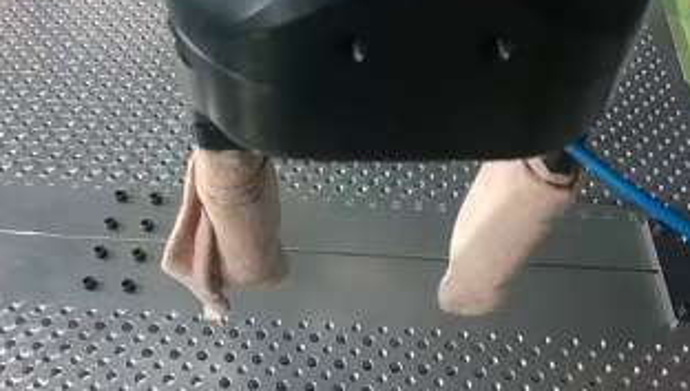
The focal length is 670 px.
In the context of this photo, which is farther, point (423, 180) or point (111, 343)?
point (423, 180)

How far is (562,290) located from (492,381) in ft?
0.333

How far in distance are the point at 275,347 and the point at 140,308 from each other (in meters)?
0.109

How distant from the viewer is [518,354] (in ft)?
1.602

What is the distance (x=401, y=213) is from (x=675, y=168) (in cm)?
25.6

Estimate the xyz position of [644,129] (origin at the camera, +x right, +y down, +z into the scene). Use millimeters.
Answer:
(284, -63, 648)

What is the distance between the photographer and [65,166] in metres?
0.600

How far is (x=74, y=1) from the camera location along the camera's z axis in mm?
769

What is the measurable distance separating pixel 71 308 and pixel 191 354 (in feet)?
0.338

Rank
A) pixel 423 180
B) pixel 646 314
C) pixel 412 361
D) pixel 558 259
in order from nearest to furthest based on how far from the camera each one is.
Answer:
1. pixel 412 361
2. pixel 646 314
3. pixel 558 259
4. pixel 423 180

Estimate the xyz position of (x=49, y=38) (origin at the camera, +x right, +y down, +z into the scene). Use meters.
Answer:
(-0.315, -0.167, 0.723)

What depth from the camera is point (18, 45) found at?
0.714 m

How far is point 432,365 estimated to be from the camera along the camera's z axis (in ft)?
1.574

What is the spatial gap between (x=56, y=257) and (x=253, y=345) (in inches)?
7.14

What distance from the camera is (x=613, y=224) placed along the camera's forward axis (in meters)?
0.570

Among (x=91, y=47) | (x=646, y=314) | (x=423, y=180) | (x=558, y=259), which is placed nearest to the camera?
(x=646, y=314)

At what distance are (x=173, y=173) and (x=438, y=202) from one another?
0.775 ft

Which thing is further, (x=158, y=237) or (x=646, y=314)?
(x=158, y=237)

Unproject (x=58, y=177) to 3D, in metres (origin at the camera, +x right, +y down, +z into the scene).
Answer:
(-0.253, -0.016, 0.591)

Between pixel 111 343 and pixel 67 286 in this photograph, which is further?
pixel 67 286

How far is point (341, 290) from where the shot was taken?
20.47 inches

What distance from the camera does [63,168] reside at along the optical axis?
598 millimetres

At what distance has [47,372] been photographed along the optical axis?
1.536ft
